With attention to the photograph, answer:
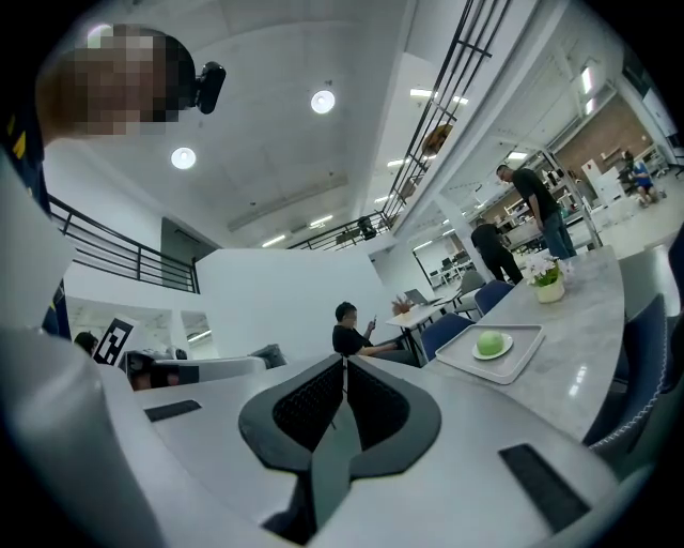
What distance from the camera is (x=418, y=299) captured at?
5.802 ft

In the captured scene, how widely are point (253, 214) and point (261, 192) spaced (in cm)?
119.7

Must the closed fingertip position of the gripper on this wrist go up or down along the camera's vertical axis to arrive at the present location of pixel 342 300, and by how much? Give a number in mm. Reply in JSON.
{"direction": "down", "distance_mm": 381}

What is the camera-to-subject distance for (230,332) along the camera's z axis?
295.6 cm

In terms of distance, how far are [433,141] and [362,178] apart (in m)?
3.339

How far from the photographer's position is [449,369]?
1.699 feet

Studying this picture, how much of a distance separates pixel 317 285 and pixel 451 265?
6685mm

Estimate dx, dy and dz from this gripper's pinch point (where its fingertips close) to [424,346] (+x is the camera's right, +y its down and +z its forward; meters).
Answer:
(0.449, 0.309, 0.677)

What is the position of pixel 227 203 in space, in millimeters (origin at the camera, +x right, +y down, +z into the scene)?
(-4203, -2734, 4839)

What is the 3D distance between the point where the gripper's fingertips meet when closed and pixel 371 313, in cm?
327.6

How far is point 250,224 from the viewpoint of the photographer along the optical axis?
6.217 metres

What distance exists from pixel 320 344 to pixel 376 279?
1781mm

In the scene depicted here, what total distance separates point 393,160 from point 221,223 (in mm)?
7381

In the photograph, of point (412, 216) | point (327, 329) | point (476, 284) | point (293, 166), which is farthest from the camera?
point (293, 166)

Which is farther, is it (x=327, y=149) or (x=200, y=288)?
(x=327, y=149)

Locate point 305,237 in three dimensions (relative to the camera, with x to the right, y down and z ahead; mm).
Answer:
(-1988, -2216, 8262)

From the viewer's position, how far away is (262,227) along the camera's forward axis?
6.785 m

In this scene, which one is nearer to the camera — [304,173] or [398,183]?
[398,183]

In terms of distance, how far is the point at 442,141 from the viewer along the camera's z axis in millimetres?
2542

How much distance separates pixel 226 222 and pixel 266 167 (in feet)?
9.426

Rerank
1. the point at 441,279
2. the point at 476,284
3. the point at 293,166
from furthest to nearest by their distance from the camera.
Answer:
1. the point at 441,279
2. the point at 293,166
3. the point at 476,284

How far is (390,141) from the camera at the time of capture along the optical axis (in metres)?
4.688

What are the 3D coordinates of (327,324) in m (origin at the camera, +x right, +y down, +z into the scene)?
(-0.303, 0.910, 3.142)

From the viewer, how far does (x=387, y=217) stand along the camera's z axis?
5.743 meters

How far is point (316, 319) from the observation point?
3152 millimetres

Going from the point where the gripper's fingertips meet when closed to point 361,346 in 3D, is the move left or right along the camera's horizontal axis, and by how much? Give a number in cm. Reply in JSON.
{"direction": "right", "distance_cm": 20.1}
